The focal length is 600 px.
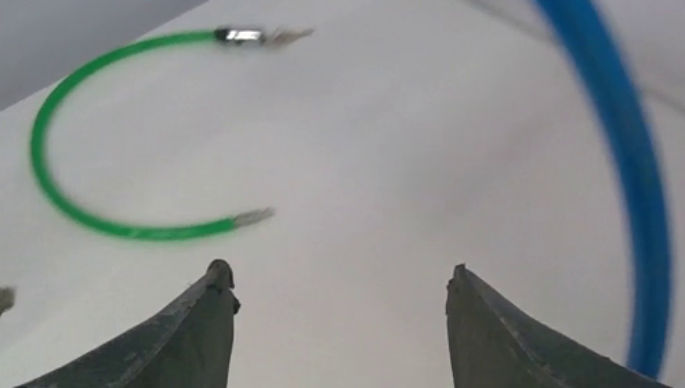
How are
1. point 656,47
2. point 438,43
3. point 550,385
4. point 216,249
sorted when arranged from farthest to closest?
point 438,43 > point 656,47 > point 216,249 > point 550,385

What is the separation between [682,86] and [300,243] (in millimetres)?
449

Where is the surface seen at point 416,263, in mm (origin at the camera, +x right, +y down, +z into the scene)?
(65, 61, 526)

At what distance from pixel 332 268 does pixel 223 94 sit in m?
0.263

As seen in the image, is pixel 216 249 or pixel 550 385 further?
pixel 216 249

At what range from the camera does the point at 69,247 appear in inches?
21.73

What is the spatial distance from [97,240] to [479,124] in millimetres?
398

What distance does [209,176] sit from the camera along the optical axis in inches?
23.64

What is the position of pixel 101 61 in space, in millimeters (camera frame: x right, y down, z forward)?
(-285, -157, 710)

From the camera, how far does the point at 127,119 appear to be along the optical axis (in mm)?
657

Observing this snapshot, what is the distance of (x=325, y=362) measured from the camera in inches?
18.62

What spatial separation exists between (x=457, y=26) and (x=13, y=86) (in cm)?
54.8

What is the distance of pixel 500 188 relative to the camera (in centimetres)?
57.4

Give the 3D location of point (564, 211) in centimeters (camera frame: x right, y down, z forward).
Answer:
(20.7, 1.7, 55.4)

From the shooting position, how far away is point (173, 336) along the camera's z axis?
9.7 cm

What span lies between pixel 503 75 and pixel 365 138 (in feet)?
0.606

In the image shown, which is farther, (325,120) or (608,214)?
(325,120)

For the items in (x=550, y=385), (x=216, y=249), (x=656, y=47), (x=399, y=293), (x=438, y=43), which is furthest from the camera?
(x=438, y=43)

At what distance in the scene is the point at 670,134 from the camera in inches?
24.02

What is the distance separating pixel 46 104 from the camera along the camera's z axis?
0.668m

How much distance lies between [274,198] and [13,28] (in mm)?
387

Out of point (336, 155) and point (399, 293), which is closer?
point (399, 293)

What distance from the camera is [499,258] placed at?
0.525m
